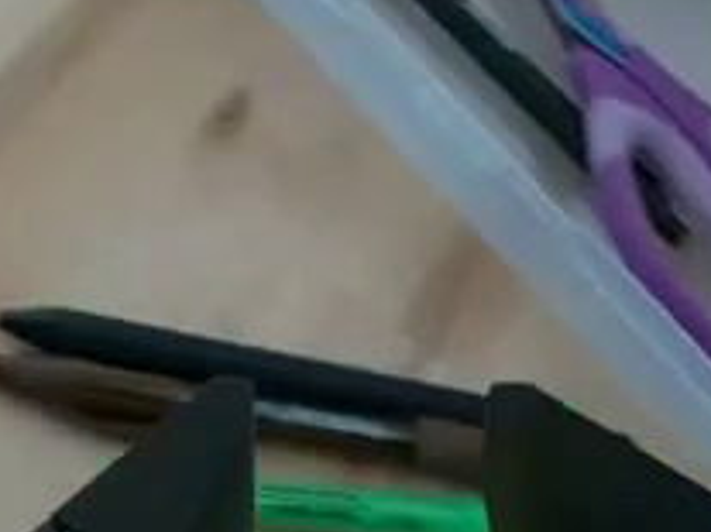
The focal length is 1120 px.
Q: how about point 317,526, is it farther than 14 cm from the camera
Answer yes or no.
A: yes
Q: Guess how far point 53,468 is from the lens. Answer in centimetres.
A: about 22.6 cm
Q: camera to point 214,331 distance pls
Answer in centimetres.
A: about 24.9 cm
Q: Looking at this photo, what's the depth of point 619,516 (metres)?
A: about 0.078 m
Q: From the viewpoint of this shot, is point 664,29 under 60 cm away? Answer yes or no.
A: yes
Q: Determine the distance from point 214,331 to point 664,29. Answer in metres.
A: about 0.167 m
